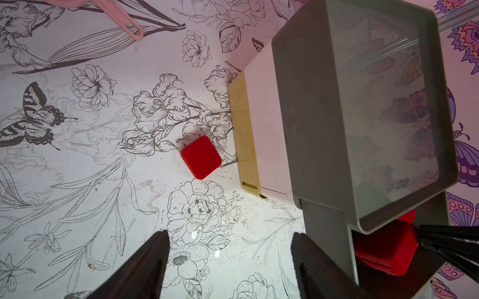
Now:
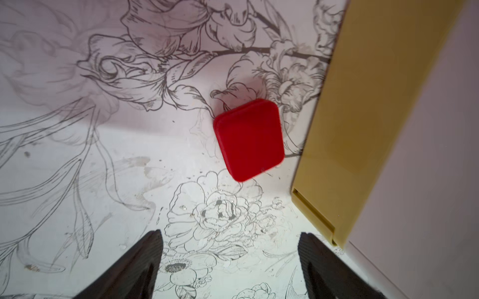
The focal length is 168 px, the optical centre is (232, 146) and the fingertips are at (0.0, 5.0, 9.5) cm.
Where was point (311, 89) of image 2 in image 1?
[227, 126]
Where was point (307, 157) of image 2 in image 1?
[242, 161]
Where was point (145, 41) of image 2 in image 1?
[144, 128]
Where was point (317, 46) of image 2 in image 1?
[222, 108]
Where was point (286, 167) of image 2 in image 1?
[232, 170]
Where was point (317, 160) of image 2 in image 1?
[249, 161]
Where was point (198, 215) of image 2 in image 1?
[186, 212]
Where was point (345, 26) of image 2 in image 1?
[230, 97]
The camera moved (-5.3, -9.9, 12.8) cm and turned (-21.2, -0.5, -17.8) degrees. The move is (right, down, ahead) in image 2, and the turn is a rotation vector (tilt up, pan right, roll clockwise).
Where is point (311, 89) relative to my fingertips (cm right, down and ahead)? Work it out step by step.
In image 1: (227, 126)
Lens distortion: small
Without the rotation = (227, 126) rotated by (21.2, 0.5, 17.8) degrees = (246, 57)
Shift in x = 246 - 311 = -65 px
Pixels from centre = 246 - 232 = 14 px
Depth = (focal length * move right - pixels from centre * move ahead) / shift = (168 * (-5.3) - 14 * 12.8) / (-65) = (-890.4 - 179.2) / (-65) = -1069.6 / (-65) = 16.5 cm
Right of the camera ~ 7.9 cm
Down from the camera ~ -5.3 cm
From the fingertips = (right, down, depth) - fingertips = (7.9, -5.3, 16.5) - (0.0, 5.0, 9.5) = (7.9, -10.3, 7.0) cm
Between the fingers? no
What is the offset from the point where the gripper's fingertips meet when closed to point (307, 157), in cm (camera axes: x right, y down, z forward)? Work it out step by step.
In image 1: (242, 161)
Lens distortion: small
Without the rotation = (242, 161) rotated by (21.2, 0.5, 17.8) degrees = (248, 101)
Shift in x = 248 - 307 = -59 px
Pixels from centre = 248 - 232 = 16 px
Depth = (focal length * move right - pixels from centre * move ahead) / shift = (168 * (-5.3) - 16 * 12.8) / (-59) = (-890.4 - 204.8) / (-59) = -1095.2 / (-59) = 18.6 cm
Right of the camera ~ 8.4 cm
Down from the camera ~ 1.1 cm
From the fingertips = (right, down, depth) - fingertips = (8.4, 1.1, 18.6) - (0.0, 5.0, 9.5) = (8.4, -3.9, 9.1) cm
Between the fingers? no
